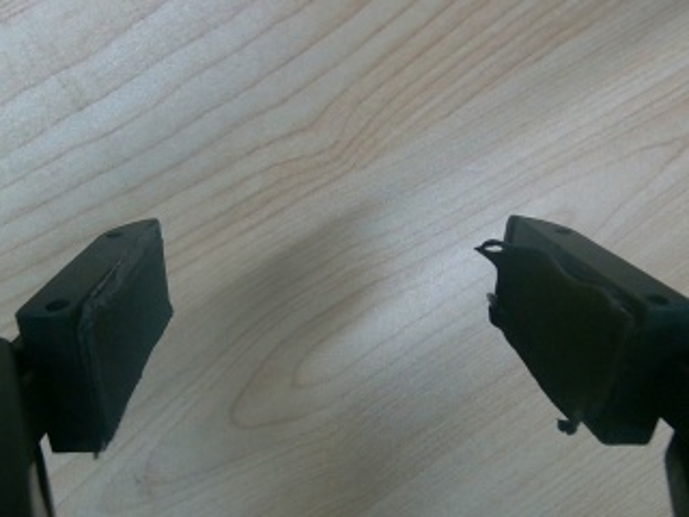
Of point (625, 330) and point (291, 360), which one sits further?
point (291, 360)

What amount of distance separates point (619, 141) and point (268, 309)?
5.02 inches

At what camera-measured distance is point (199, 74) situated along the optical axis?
5.25 inches

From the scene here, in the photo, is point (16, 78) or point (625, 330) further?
point (16, 78)

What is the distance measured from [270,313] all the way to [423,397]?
0.06 metres

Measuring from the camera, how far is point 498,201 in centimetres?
15.4

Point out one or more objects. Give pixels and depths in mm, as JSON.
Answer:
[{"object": "bare desk", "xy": [298, 138], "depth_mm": 140}]

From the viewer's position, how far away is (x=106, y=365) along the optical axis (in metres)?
0.07

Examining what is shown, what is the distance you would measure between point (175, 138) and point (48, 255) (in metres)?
0.05

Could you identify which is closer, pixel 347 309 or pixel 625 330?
pixel 625 330

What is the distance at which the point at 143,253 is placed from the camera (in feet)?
0.29

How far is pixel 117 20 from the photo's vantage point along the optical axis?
0.13m

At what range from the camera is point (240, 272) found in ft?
0.45

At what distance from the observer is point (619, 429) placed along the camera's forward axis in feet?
0.26

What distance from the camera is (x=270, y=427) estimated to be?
140 mm

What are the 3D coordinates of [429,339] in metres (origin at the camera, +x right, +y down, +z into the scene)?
(0.026, 0.025, 0.150)

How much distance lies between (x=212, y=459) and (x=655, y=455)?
0.488ft

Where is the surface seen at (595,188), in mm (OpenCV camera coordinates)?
(82, -23, 161)
